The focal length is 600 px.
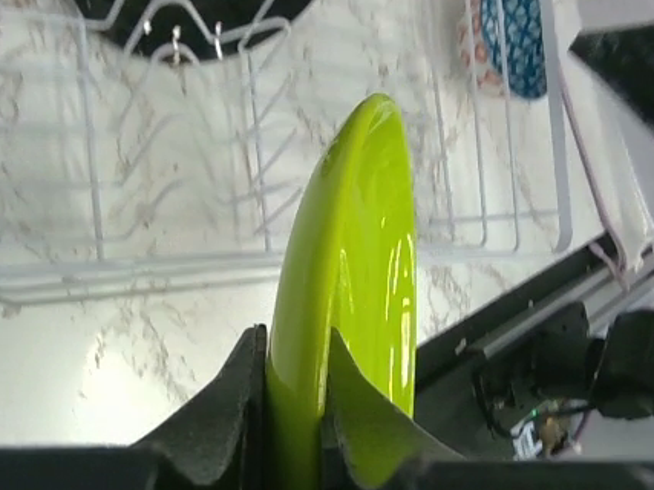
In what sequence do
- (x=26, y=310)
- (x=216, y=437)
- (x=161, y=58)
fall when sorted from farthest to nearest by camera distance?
(x=161, y=58) > (x=26, y=310) > (x=216, y=437)

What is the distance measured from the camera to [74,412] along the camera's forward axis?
0.33 metres

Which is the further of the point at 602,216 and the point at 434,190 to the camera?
the point at 602,216

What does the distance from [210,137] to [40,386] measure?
0.607 feet

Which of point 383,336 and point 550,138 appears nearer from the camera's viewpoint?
point 383,336

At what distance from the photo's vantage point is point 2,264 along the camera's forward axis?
0.31m

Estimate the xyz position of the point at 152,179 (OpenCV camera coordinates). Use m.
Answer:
(-0.108, -0.040, 0.366)

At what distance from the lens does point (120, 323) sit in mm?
346

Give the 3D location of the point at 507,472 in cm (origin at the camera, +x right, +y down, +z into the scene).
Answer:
(1.0, 1.3, 3.3)

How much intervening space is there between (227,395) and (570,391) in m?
0.53

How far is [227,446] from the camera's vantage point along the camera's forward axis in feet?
0.24

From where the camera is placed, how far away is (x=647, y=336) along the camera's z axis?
498mm

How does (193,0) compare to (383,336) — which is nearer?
(383,336)

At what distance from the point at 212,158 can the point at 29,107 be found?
114 millimetres

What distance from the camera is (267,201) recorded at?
0.42 m

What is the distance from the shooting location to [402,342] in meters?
0.21

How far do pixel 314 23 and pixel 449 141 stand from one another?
17.0cm

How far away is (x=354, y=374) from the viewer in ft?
0.35

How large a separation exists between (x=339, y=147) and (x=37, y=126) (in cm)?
26.1

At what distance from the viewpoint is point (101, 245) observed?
1.110 feet

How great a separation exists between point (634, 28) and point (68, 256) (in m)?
0.33

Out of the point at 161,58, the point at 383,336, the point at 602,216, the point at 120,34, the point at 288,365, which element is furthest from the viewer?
the point at 602,216

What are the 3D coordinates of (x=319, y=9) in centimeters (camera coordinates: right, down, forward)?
(-0.6, -18.0, 46.4)
